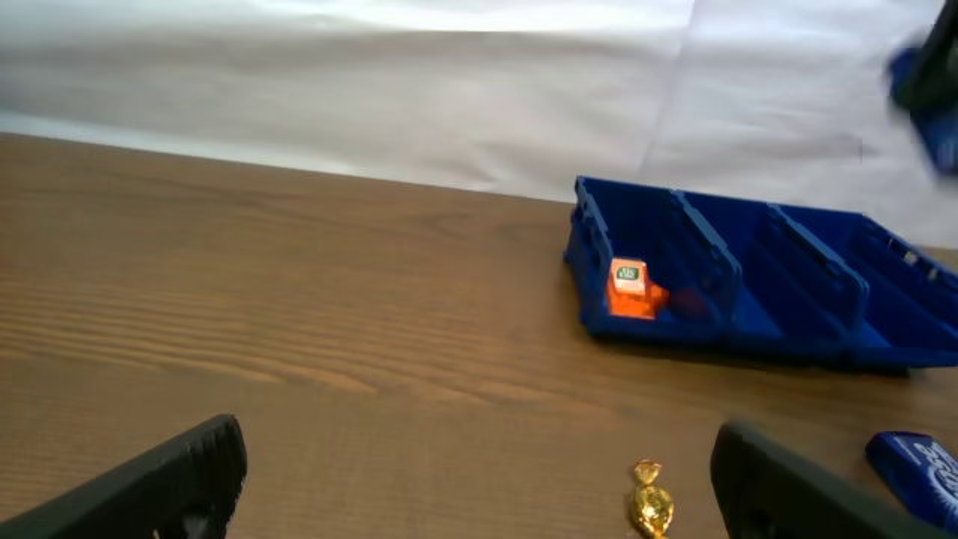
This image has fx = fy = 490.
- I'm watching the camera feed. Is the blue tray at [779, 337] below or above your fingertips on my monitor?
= above
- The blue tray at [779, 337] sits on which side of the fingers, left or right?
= right
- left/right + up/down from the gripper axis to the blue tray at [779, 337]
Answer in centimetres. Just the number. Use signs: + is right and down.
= (22.9, 14.3)
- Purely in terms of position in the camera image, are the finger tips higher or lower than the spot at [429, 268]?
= lower
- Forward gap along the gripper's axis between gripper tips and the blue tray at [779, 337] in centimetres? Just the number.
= 26.2
